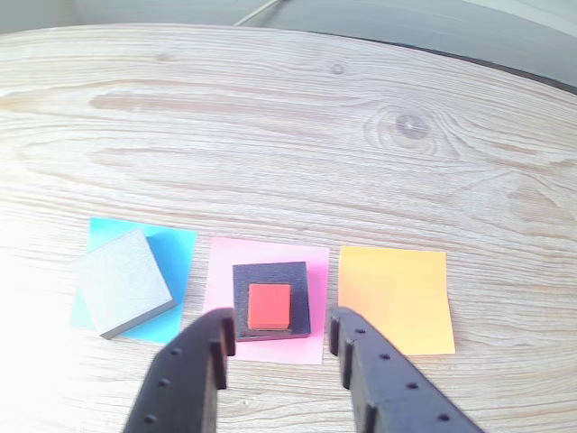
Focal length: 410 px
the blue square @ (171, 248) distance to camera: 311 millimeters
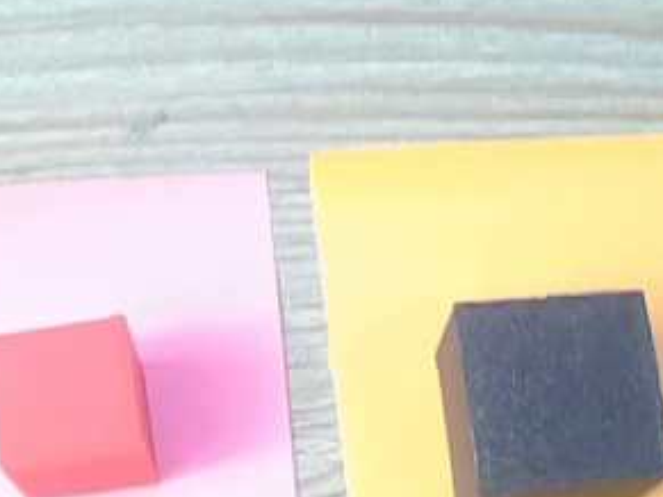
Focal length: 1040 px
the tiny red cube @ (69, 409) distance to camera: 263 millimeters
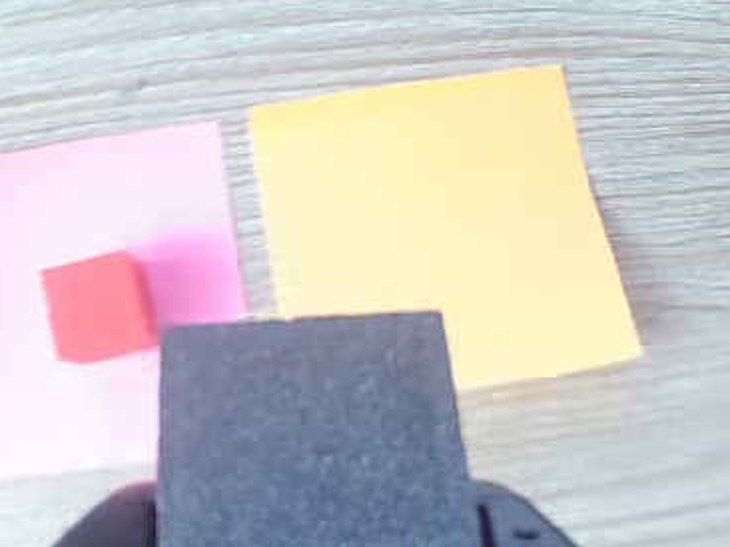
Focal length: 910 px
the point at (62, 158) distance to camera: 330 millimeters
